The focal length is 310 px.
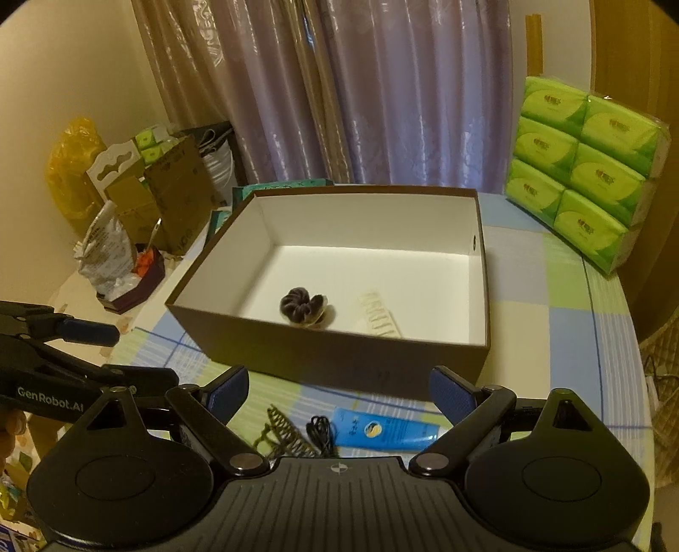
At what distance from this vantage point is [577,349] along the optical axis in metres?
0.32

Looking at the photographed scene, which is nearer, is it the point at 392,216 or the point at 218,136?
the point at 392,216

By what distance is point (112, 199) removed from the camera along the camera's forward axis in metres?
1.01

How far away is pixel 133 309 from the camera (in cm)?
95.9

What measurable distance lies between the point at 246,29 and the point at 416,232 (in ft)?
4.49

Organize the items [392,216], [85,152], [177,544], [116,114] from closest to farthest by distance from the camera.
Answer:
[177,544] → [392,216] → [85,152] → [116,114]

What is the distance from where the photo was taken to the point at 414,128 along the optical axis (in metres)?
1.27

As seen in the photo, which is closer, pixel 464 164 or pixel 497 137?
pixel 497 137

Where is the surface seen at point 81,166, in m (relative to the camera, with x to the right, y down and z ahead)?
(-1.180, -0.587, 1.006)

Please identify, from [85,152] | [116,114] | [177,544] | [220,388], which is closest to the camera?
[177,544]

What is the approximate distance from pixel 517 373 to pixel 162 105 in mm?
2118

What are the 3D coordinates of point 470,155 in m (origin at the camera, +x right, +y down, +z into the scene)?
(0.602, -0.635, 1.264)

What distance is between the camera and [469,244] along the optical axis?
443mm

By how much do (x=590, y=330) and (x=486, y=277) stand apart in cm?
21.7

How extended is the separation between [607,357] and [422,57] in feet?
4.16

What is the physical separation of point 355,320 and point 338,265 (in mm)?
115

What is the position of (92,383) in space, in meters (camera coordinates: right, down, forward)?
(-0.116, 0.042, 0.112)

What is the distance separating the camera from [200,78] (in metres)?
1.32

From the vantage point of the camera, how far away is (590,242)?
1.246 feet

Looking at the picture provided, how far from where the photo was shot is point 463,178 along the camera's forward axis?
136.5 centimetres

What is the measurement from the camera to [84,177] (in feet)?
3.33

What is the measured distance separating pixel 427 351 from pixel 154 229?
117.8 cm

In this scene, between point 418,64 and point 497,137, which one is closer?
point 418,64
